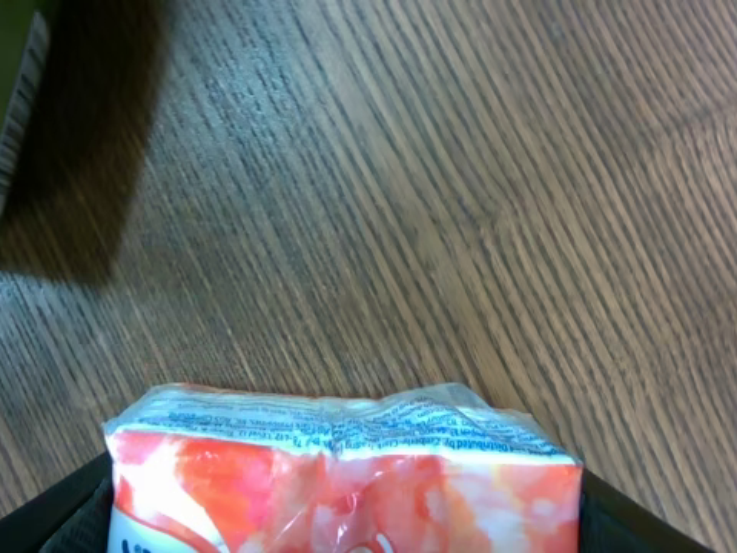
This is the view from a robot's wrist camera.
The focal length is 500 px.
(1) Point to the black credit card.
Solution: This image doesn't seem to have a black credit card in it.
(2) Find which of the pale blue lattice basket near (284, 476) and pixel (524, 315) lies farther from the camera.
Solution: I can't answer that: there isn't a pale blue lattice basket in the photo.
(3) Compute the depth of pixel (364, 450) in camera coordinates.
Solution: 2.7 inches
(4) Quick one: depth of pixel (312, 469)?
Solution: 2.6 inches
